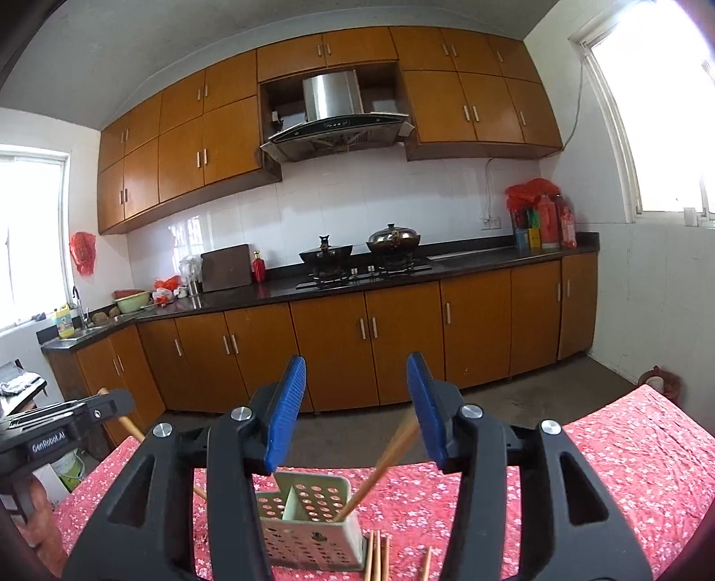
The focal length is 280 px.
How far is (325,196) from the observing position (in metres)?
1.867

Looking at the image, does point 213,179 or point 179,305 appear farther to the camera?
point 179,305

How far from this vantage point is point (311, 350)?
1445 mm

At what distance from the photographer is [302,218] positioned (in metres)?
1.896

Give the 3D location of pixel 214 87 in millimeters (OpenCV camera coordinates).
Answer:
(-998, -1416, 1342)

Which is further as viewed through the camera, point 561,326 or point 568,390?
point 561,326

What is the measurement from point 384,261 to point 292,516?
4.891ft

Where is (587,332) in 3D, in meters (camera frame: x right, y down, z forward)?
(1.608, 0.294, 1.413)

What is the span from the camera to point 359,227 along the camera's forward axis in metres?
1.900

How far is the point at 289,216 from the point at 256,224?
26.2cm

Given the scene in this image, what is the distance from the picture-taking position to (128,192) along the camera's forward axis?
147.9 centimetres

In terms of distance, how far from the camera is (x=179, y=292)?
1883mm

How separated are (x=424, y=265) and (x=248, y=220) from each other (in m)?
1.307

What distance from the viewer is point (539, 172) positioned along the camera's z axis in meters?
1.780

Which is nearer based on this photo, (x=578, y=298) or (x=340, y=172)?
(x=578, y=298)

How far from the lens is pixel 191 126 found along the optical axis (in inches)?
55.00

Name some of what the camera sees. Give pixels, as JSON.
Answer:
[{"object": "bench", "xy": [626, 447]}]

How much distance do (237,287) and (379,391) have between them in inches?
48.08
